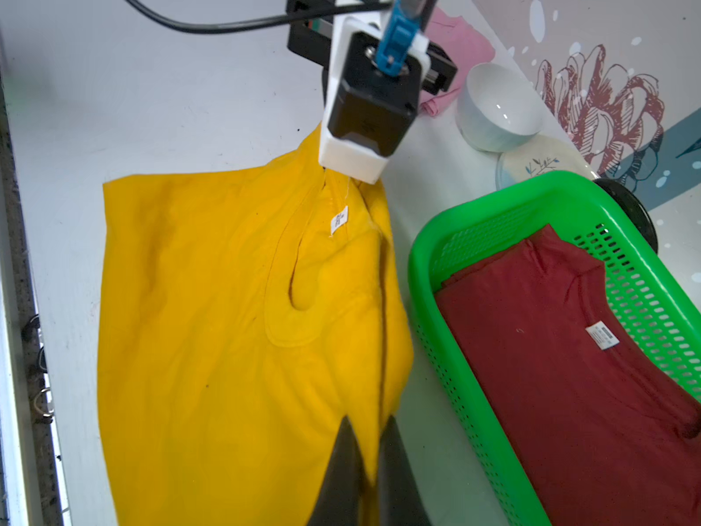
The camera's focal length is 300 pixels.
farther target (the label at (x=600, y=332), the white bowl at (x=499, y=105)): white bowl
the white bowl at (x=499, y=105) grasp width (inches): 4.6
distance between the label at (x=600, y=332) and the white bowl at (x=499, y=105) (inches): 12.2
